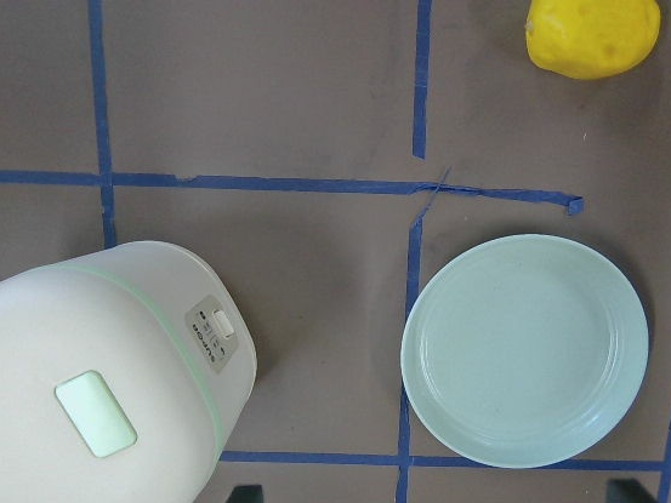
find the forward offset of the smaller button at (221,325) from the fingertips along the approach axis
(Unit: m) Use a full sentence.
In the gripper's forward direction, the gap from the tips to the smaller button at (221,325) measures 0.230 meters.
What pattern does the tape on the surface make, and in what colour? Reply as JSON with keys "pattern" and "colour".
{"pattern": "grid", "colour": "blue"}
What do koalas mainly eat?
Koalas mainly eat eucalyptus leaves.
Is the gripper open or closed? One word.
Open
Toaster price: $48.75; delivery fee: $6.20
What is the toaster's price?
The toaster's price is $48.75.
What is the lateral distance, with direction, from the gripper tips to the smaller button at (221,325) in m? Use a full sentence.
Laterally, the smaller button at (221,325) lies away from the gripper tips by 0.129 meters left.
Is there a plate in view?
Yes, there is a plate in view.
